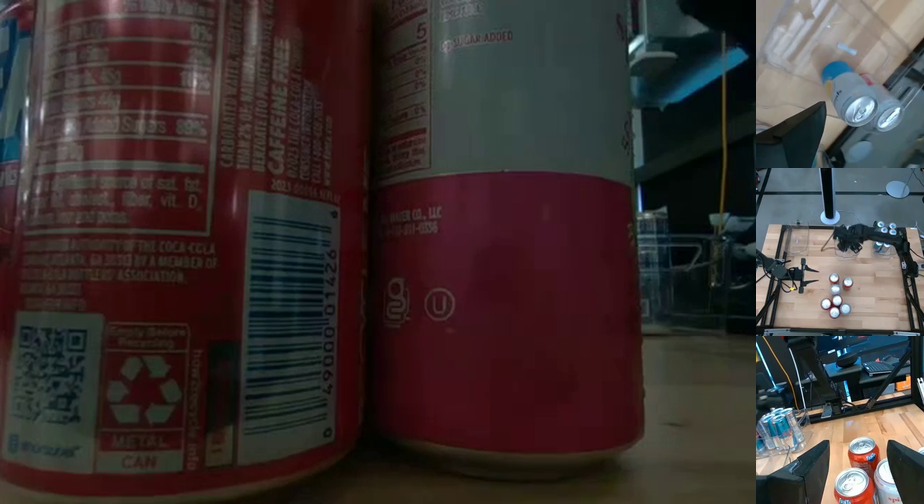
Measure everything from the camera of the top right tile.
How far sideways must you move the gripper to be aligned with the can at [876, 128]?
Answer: Right 0.014 meters
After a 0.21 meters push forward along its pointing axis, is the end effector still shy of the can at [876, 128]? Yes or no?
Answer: No
